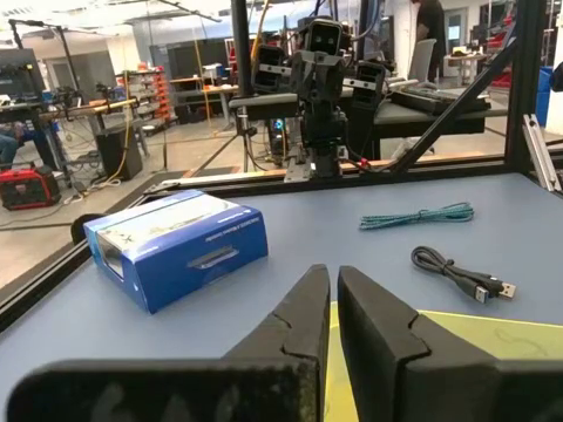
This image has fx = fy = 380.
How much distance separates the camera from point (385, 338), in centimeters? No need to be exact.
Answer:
Approx. 6 centimeters.
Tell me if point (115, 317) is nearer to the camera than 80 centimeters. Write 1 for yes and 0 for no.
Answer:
1
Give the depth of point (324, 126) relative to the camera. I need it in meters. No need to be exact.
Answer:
Approx. 0.69 meters.
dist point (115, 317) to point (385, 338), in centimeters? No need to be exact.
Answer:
Approx. 42 centimeters.
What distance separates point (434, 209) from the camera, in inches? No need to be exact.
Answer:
Approx. 24 inches.
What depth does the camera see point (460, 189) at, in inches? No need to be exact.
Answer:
Approx. 26 inches.
